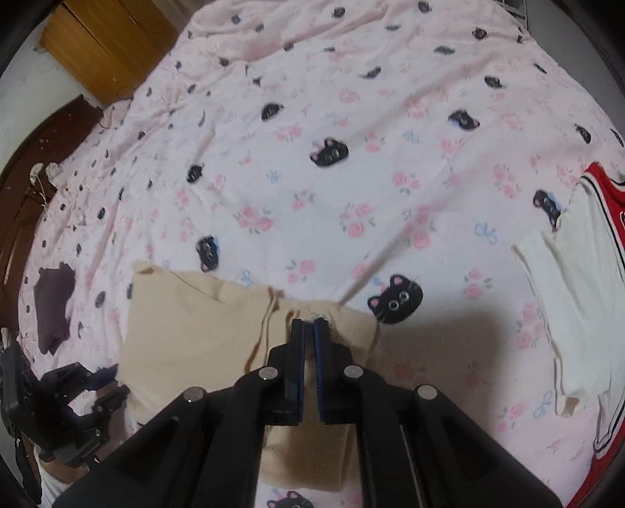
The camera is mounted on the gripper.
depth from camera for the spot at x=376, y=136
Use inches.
7.1
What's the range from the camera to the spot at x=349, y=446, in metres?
0.097
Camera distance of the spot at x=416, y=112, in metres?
0.175
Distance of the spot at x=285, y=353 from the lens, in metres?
0.091
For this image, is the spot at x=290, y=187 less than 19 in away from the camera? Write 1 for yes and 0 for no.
1
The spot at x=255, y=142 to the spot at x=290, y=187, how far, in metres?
0.084
